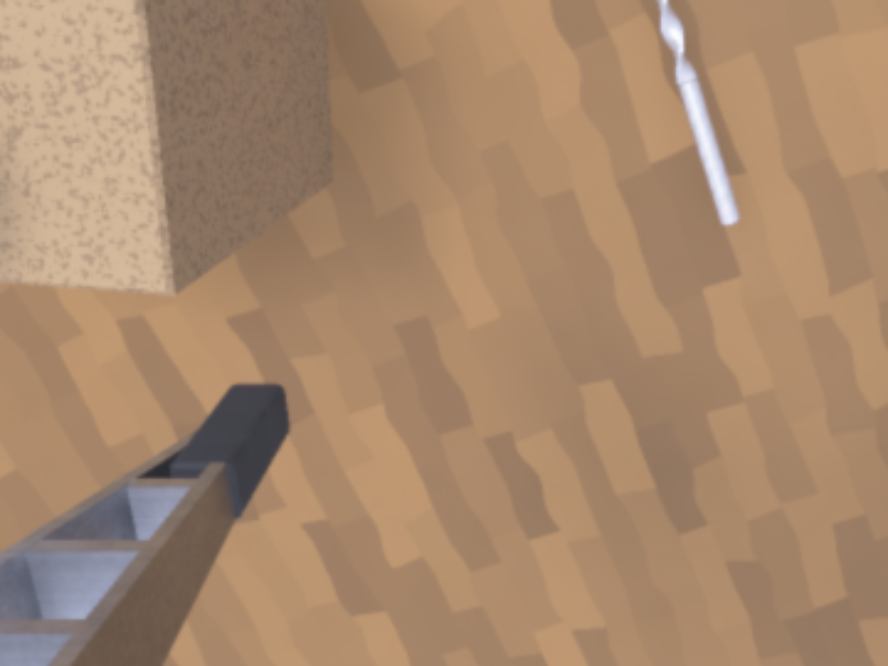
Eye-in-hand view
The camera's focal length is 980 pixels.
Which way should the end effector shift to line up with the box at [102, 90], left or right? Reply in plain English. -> Left, no doubt.
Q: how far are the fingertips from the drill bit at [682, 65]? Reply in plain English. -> 81 millimetres.
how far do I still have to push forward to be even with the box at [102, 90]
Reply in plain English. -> 16 millimetres forward.
